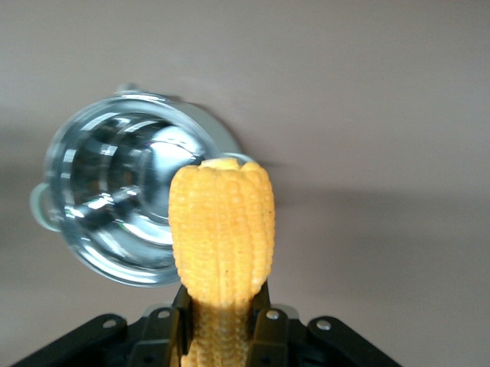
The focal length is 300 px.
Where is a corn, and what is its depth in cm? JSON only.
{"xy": [222, 213], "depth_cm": 11.9}
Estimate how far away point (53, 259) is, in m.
0.550
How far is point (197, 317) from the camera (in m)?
0.131
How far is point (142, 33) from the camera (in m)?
0.453
